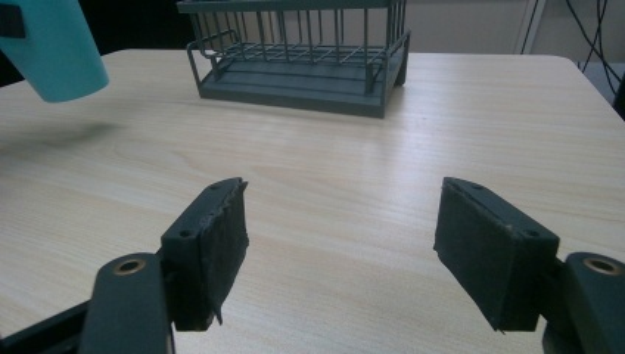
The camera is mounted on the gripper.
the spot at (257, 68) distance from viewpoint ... 15 in.
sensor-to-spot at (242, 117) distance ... 13 in.
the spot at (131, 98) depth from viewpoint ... 16 in.
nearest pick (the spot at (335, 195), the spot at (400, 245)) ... The spot at (400, 245).
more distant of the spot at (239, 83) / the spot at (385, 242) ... The spot at (239, 83).
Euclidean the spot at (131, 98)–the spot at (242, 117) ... 7 in.
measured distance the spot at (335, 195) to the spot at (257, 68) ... 9 in.
